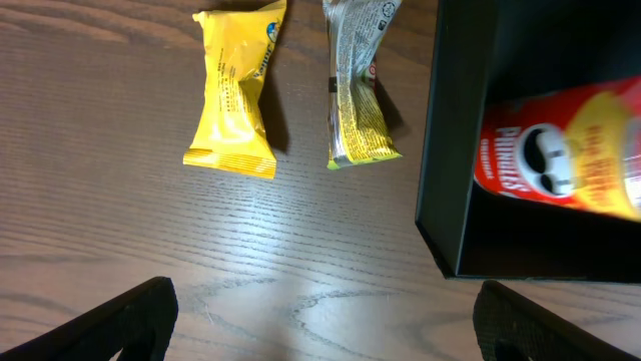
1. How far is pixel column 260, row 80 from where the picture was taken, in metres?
approximately 0.219 m
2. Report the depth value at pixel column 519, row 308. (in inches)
approximately 3.0 in
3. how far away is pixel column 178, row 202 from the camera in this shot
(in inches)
approximately 10.5 in
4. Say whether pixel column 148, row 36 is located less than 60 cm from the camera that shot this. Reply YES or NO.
YES
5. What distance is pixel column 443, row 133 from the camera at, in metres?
approximately 0.204 m
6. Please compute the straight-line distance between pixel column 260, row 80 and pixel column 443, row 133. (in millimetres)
approximately 124 mm
